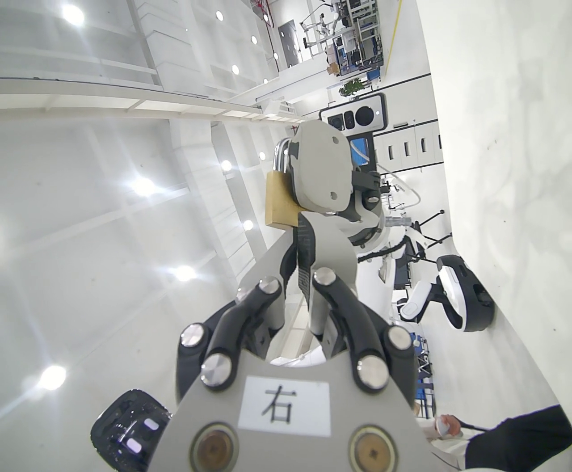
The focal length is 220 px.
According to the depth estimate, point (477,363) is 216 centimetres from the camera.
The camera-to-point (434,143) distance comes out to 166 centimetres.
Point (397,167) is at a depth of 176 centimetres.
